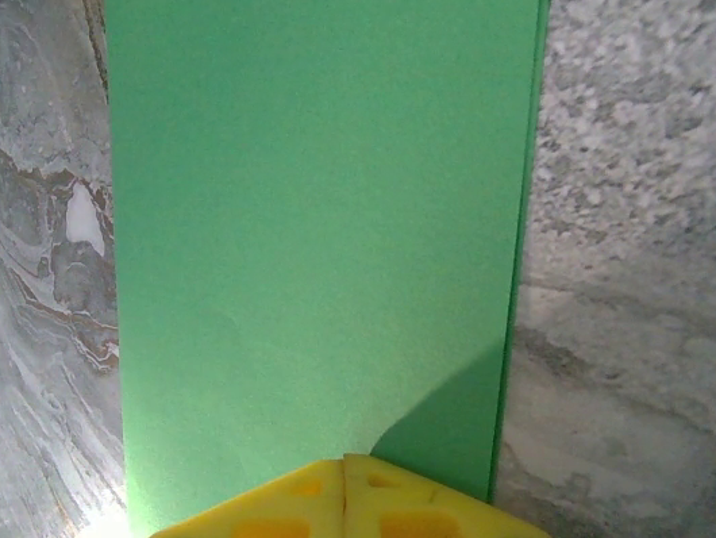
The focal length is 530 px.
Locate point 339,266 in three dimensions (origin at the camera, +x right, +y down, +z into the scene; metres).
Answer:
(-0.003, 0.000, 0.089)

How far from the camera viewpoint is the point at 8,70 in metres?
0.158

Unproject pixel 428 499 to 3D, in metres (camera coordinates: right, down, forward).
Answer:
(0.010, 0.033, 0.074)

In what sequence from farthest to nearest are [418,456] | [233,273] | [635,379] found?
[233,273] > [418,456] > [635,379]

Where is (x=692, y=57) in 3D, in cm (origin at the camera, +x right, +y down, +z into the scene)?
(3.5, -2.2, 5.7)

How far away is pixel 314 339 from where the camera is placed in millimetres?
95

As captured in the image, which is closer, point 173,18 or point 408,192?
point 408,192

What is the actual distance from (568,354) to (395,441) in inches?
1.29

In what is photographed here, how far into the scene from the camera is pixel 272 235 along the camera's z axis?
98 millimetres

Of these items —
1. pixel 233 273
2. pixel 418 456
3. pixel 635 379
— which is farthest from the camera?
pixel 233 273

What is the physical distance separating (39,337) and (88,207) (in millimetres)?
61

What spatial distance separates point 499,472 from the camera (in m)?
0.076

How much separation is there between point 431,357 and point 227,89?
0.205 ft

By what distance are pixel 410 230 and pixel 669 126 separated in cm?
3.5

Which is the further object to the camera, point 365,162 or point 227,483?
point 227,483

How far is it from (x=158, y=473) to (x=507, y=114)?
123 millimetres

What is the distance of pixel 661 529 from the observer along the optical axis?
64mm

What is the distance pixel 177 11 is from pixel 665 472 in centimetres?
11.4

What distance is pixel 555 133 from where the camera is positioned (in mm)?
66

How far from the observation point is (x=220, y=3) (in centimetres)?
9.8

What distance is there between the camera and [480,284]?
74 mm

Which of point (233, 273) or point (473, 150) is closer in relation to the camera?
point (473, 150)

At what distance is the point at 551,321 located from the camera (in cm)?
6.9
